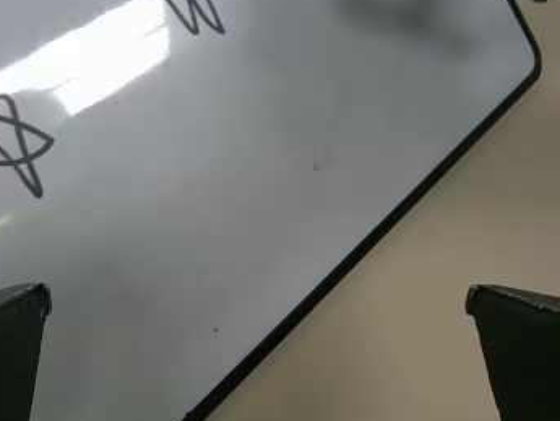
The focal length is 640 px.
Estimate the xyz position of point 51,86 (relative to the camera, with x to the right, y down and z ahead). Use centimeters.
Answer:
(-6.1, -3.3, 16.8)

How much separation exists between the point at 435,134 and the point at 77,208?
0.475ft

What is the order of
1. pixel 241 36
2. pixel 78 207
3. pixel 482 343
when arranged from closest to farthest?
1. pixel 482 343
2. pixel 78 207
3. pixel 241 36

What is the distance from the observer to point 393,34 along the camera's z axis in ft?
0.817

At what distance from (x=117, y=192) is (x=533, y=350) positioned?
118 millimetres

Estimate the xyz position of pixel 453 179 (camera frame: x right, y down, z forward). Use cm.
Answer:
(6.7, -1.2, 26.2)

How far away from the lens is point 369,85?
0.237 metres

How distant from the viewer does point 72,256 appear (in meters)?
0.163

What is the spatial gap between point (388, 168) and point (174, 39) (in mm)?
89

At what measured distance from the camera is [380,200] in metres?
0.231

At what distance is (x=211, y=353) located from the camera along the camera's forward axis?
0.596 ft

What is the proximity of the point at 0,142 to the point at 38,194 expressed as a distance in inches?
0.63

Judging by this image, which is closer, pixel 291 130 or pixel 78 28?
pixel 78 28

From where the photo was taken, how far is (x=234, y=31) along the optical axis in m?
0.207

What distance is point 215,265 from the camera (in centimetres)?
18.7

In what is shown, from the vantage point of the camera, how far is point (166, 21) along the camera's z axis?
0.193 metres

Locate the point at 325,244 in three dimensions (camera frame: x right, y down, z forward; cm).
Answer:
(1.4, 1.1, 21.3)

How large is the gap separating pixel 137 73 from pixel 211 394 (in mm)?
94

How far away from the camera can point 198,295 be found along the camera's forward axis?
18.3 cm

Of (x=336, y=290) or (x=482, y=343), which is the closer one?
(x=482, y=343)

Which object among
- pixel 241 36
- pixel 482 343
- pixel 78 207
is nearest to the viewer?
pixel 482 343

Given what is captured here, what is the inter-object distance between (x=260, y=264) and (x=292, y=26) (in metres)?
0.082

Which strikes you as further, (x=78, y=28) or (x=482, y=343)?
(x=78, y=28)
